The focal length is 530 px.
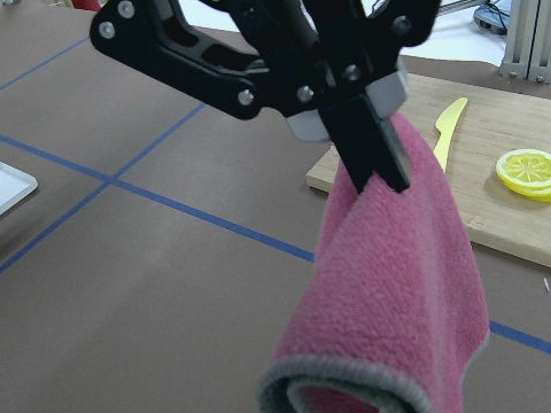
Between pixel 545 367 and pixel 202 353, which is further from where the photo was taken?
pixel 202 353

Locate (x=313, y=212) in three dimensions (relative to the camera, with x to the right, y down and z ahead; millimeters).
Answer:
(41, 7, 564)

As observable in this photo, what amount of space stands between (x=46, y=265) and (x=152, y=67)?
46.4 centimetres

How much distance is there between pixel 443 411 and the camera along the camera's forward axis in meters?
0.164

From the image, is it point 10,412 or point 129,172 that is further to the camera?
point 129,172

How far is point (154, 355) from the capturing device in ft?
1.530

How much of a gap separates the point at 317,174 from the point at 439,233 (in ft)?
1.264

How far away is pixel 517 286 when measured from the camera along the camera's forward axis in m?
0.455

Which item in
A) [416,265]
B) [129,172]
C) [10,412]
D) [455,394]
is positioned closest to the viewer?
[416,265]

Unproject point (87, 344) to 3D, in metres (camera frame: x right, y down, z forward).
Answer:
(-0.170, 0.125, 0.487)

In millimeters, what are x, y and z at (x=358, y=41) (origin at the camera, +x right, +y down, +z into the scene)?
(24, -48, 152)

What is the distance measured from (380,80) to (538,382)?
328mm

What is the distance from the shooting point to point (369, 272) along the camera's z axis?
15.2 cm

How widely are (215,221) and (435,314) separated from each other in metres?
0.429

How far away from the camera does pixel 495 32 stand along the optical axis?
0.988 meters

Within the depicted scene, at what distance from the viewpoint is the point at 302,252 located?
1.718ft

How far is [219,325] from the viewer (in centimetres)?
47.7

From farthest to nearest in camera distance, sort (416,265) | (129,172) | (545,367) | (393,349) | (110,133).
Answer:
(110,133)
(129,172)
(545,367)
(416,265)
(393,349)

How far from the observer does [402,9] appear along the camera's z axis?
0.147 meters

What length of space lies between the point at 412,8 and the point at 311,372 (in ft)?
0.335

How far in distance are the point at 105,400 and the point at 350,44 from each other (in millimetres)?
390

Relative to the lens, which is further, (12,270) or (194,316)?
(12,270)

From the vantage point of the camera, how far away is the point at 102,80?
0.885 metres
